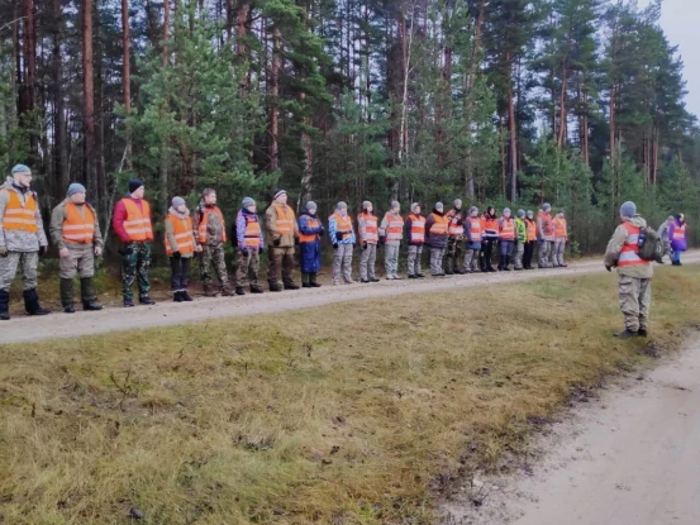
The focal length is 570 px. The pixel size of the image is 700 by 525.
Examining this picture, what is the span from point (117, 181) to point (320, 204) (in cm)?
893

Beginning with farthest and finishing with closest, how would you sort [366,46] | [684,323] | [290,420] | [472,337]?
1. [366,46]
2. [684,323]
3. [472,337]
4. [290,420]

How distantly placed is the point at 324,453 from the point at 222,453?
2.64 feet

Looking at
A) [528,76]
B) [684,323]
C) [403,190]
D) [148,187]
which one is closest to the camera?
[684,323]

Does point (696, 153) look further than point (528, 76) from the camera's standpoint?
Yes

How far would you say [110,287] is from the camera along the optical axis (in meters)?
12.9

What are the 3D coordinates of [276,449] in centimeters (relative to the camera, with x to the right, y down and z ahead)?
(-57, 146, 447)

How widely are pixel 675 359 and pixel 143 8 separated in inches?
1121

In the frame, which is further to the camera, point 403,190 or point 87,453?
point 403,190

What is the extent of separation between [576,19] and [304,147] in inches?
936

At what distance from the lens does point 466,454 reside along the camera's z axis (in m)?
4.83

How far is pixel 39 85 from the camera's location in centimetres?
2402

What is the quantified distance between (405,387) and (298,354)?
1382 millimetres

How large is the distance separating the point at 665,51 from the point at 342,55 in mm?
27731

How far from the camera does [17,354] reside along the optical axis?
5697mm

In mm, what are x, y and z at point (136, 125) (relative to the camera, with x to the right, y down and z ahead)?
(-4743, -3034, 12806)

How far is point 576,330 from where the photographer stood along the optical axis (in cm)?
957

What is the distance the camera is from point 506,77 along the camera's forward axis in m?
32.5

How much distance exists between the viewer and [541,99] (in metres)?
40.1

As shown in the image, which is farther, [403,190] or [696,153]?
[696,153]

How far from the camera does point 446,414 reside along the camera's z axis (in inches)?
216

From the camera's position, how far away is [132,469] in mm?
3942

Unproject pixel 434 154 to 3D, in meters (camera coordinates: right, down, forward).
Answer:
(3.19, -4.04, 21.36)
